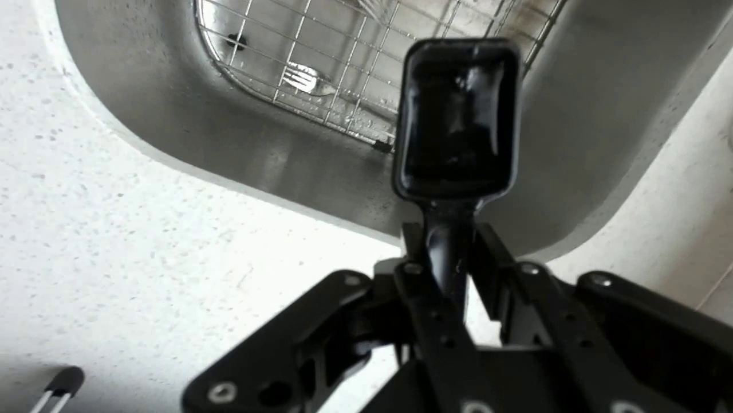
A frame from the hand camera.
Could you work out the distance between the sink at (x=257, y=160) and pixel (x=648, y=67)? 33.6 centimeters.
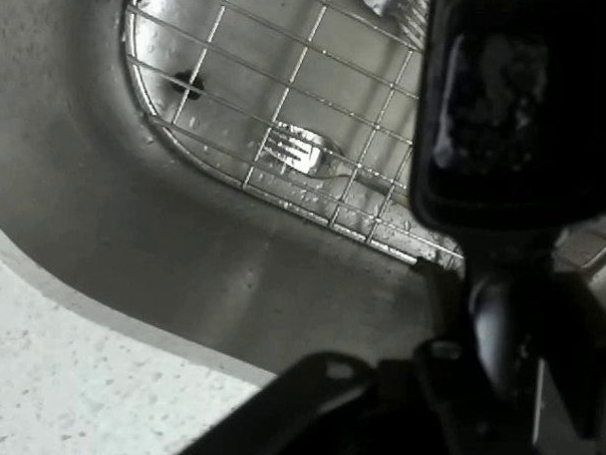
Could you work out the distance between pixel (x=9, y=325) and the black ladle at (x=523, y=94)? 19.9 centimeters.
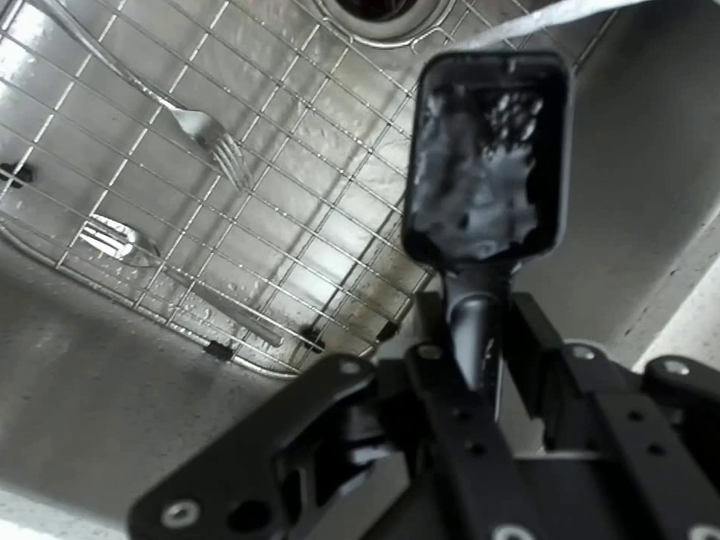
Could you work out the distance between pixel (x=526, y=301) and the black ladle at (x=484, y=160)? 4.4 centimeters.
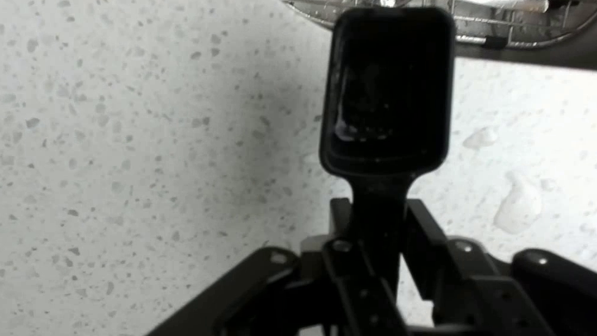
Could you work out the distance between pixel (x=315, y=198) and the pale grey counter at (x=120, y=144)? 8.4 centimeters.
